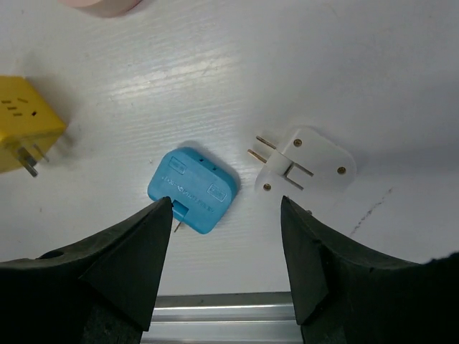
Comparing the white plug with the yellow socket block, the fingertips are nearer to the white plug.
